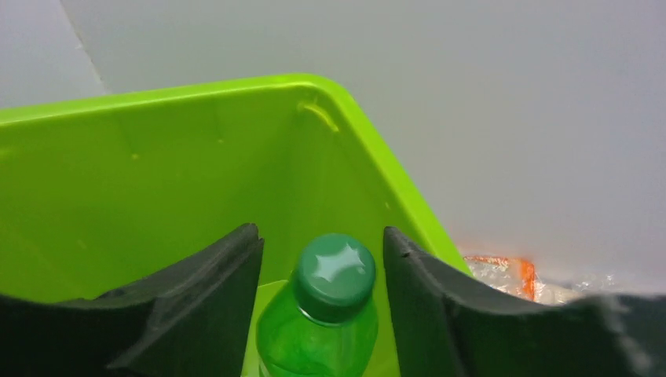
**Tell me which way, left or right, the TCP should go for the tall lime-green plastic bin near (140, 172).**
Left

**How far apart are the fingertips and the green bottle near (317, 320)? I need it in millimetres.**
37 mm

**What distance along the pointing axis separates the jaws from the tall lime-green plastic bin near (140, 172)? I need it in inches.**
4.7 in

